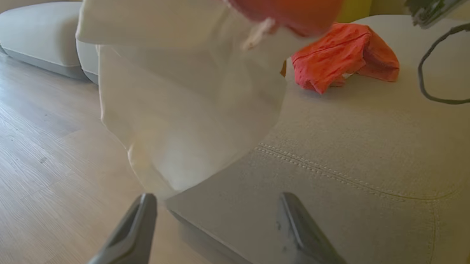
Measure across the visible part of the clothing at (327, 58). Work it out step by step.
True size ~ 17.0 cm
Endpoints: (293, 64), (390, 48)
Apparent size = sqrt((390 - 293)**2 + (64 - 48)**2) = 98 px
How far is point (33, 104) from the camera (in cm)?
152.9
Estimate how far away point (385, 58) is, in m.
0.52
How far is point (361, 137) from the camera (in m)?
0.41
